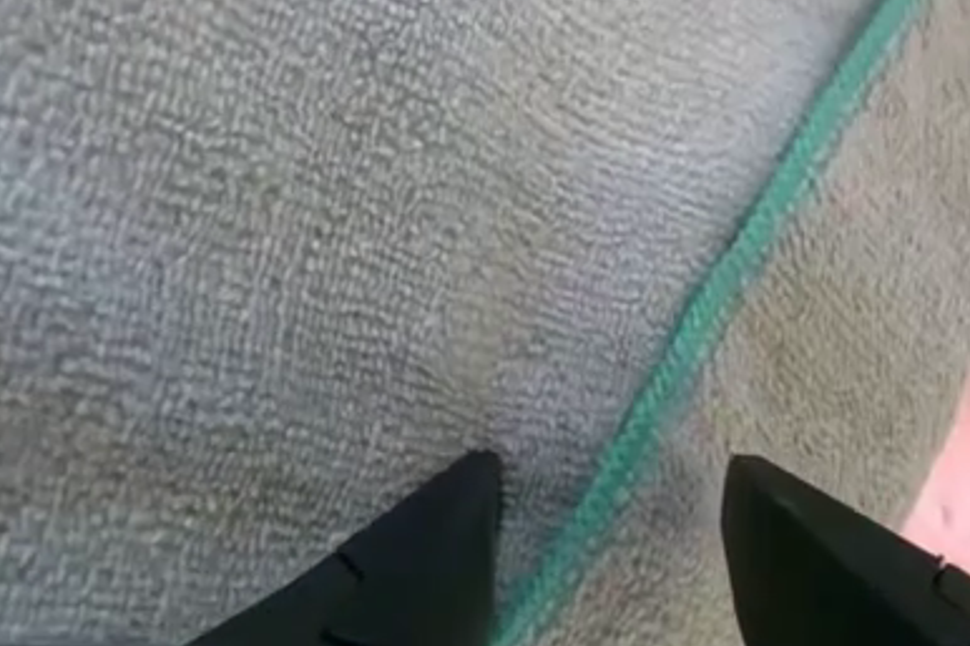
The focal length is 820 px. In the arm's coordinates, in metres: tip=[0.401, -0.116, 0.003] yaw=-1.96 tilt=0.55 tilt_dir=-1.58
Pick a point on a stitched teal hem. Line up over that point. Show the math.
Stitched teal hem: at (541, 594)
Spot straight below the gripper: (583, 475)
Error right in the image ≈ -0.007 m
Error up in the image ≈ -0.016 m
Image right, in the arm's axes = (cos(yaw), sin(yaw)) = (cos(-1.96), sin(-1.96)) = (-0.379, -0.925)
Image up, in the arm's axes = (-sin(yaw), cos(yaw)) = (0.925, -0.379)
Move = error right × image right + error up × image up = -0.007 × (-0.379, -0.925) + (-0.016) × (0.925, -0.379) = (-0.012, 0.013) m
Target = tip + move = (0.401, -0.116) + (-0.012, 0.013) = (0.389, -0.103) m
Length of the move = √((-0.012)² + 0.013²) = 0.018 m
Lined up before moving (within 0.02 m)? 0.018 < 0.02, so yes
